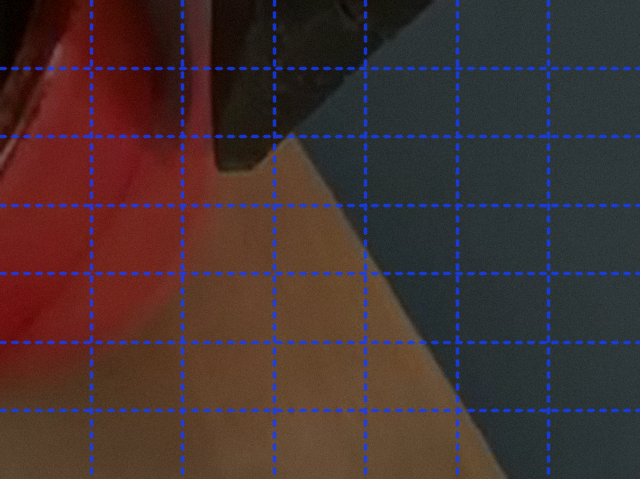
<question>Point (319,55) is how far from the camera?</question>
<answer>7.8 cm</answer>
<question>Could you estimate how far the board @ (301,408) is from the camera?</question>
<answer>17.4 cm</answer>
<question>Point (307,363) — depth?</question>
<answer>17.6 cm</answer>
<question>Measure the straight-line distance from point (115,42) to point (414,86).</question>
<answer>14.9 cm</answer>
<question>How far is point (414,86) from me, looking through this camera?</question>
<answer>22.9 cm</answer>
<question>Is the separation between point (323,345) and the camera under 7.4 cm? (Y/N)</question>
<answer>N</answer>
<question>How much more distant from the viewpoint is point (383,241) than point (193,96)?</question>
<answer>11.2 cm</answer>
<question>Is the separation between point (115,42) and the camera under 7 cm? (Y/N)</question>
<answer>N</answer>
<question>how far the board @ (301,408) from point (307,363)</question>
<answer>0.8 cm</answer>
